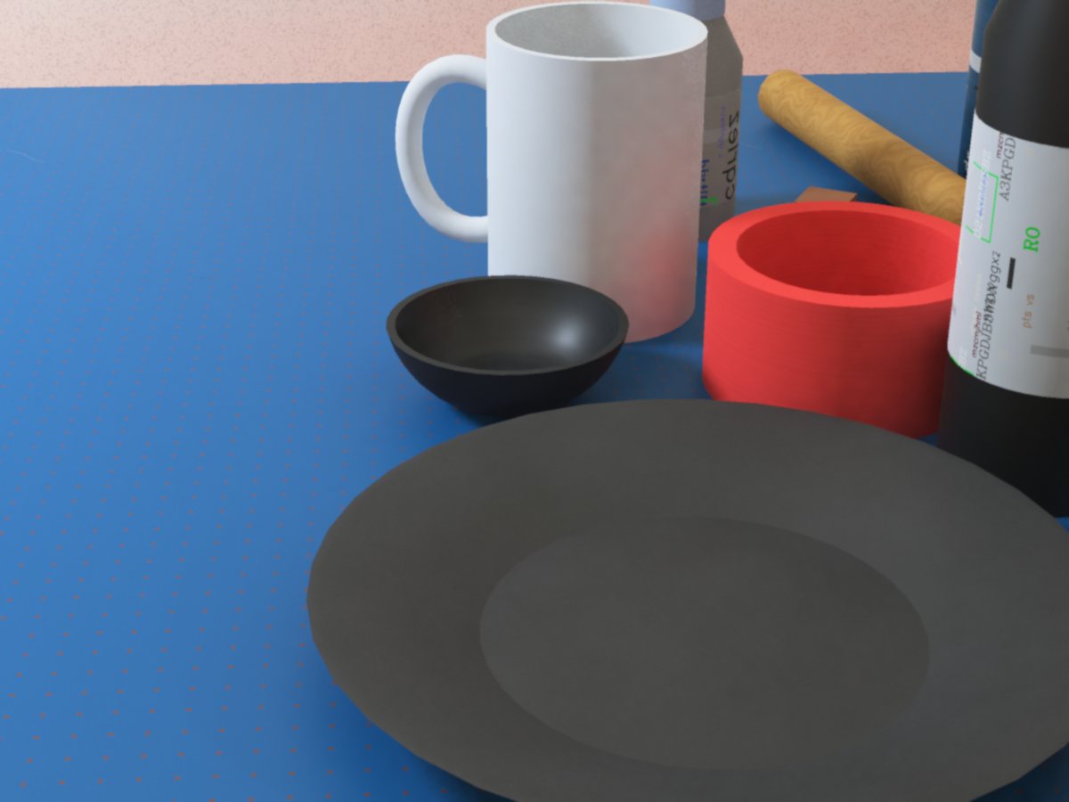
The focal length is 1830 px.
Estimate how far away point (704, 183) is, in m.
0.735
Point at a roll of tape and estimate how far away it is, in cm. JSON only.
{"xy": [830, 332], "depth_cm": 57.4}
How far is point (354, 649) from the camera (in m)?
0.454
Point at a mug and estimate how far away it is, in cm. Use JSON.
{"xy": [582, 151], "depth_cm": 62.5}
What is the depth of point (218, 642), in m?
0.488
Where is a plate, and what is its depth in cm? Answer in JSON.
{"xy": [700, 609], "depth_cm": 49.5}
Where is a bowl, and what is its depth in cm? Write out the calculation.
Pixel: (507, 341)
Endpoints: (393, 346), (622, 346)
Size in the image = 622 - 393 = 229 px
Physical size ≈ 7.4 cm
Distance = focal length * physical size / size in the image = 1830 * 7.4 / 229 = 59.1 cm
